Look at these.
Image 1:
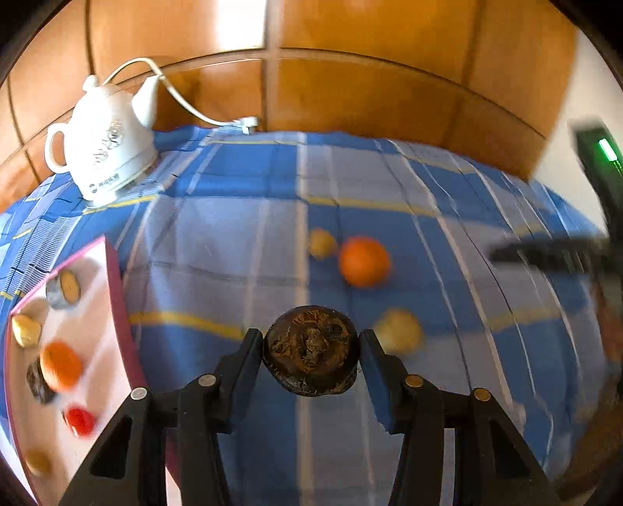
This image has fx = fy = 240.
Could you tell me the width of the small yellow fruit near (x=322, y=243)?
Roughly 2.4 centimeters.

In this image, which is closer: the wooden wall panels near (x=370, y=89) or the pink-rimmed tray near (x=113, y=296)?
The pink-rimmed tray is closer.

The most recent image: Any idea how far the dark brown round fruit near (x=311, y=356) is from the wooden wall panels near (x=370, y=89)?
Around 46.1 centimeters, point to point.

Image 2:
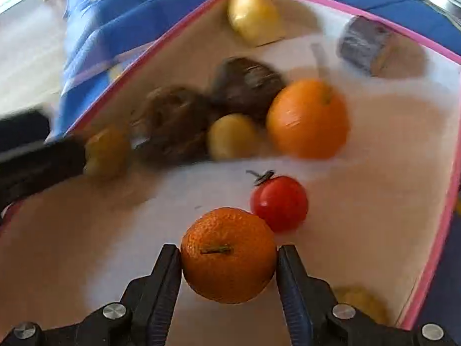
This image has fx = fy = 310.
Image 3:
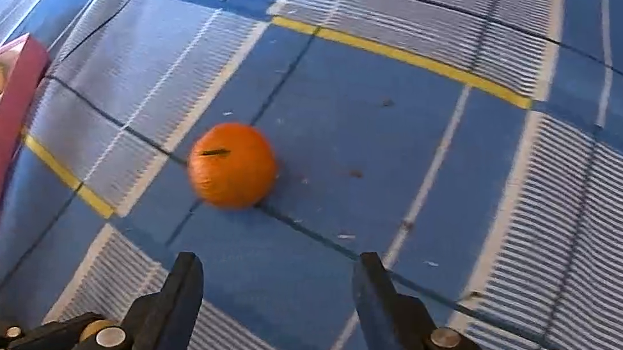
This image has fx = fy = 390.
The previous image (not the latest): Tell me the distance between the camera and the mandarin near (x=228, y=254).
10.7 centimeters from the camera.

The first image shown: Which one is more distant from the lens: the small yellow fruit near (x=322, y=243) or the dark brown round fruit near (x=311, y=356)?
The small yellow fruit lies farther out.

